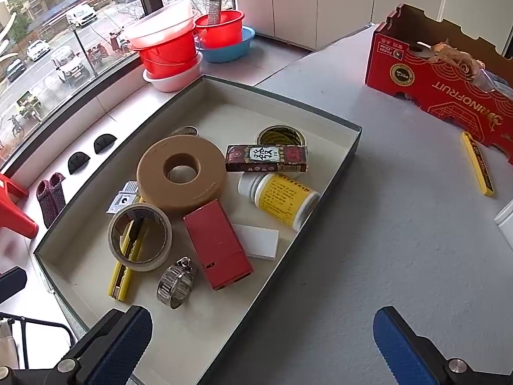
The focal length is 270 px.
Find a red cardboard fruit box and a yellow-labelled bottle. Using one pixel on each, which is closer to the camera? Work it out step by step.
Red cardboard fruit box: at (438, 87), depth: about 25.1 cm
Yellow-labelled bottle: at (277, 194), depth: about 20.1 cm
Comparison: 20.1 < 25.1
Closer: yellow-labelled bottle
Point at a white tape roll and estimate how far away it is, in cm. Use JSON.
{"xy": [141, 210], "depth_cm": 19.8}
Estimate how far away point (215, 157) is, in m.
0.238
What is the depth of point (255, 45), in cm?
135.0
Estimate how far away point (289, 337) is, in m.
0.192
